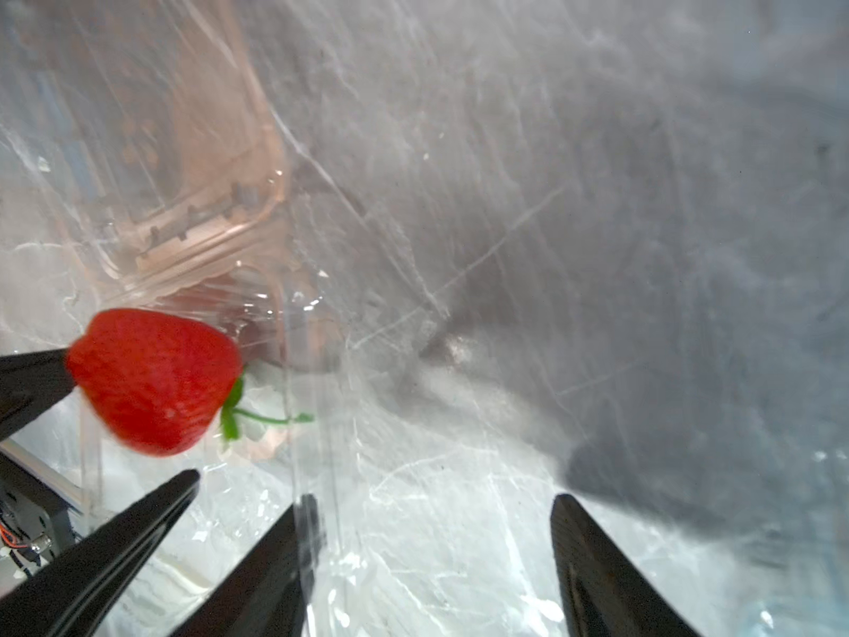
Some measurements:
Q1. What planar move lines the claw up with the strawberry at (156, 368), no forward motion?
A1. 0.085 metres to the left, then 0.025 metres up.

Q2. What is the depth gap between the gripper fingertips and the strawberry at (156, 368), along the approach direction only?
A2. 0.026 metres.

